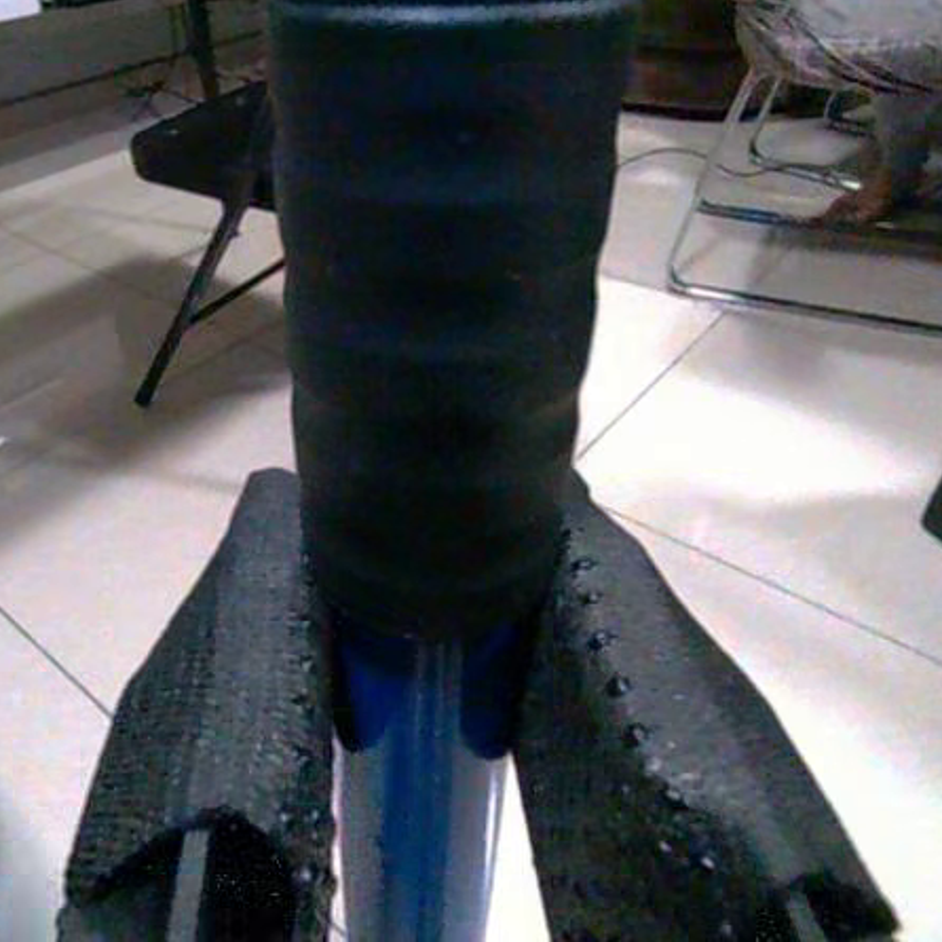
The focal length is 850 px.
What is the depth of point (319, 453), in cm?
6.6
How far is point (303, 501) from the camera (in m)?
0.073
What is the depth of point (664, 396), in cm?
110.1
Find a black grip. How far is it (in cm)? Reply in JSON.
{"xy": [469, 208], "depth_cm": 5.4}
